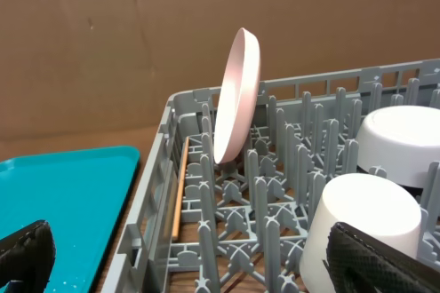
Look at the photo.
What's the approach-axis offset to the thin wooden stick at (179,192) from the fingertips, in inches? 9.3 in
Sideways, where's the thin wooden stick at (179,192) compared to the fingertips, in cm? 1.4 cm left
